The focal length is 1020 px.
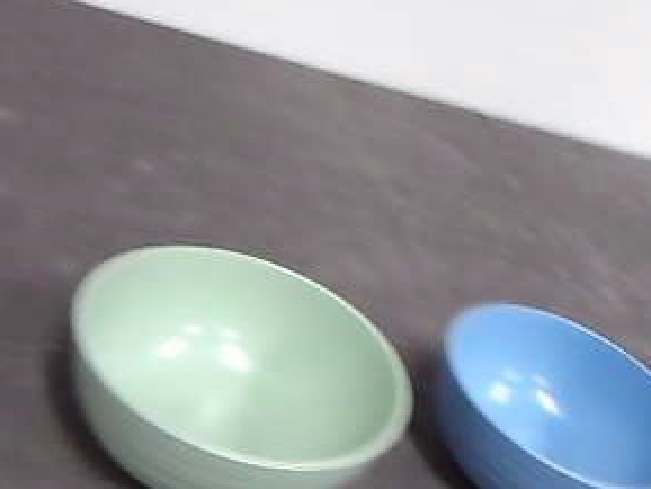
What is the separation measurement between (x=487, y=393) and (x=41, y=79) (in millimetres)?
339

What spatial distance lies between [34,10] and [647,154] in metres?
0.581

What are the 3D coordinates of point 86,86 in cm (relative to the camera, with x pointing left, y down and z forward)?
(14.7, -9.7, 67.6)

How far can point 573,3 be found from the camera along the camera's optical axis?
2.896ft

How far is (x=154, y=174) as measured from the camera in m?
0.613

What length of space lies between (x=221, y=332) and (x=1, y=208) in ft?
0.460

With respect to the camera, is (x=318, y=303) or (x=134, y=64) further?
(x=134, y=64)

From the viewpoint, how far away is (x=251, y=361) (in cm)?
46.6

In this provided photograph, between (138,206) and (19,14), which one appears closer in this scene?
(138,206)

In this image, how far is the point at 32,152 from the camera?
585 mm

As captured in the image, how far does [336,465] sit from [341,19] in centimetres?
54.1

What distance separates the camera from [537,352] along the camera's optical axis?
1.744 feet

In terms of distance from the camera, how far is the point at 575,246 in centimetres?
76.2

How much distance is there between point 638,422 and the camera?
506 mm

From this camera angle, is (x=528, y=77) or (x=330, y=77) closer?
(x=330, y=77)

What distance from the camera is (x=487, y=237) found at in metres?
0.715

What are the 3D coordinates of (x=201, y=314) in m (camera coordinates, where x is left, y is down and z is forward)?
(0.054, 0.031, 0.459)

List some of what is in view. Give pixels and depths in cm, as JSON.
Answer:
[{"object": "blue ridged bowl", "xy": [571, 415], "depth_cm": 52.4}, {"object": "pale green bowl", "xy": [237, 372], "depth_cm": 46.3}]
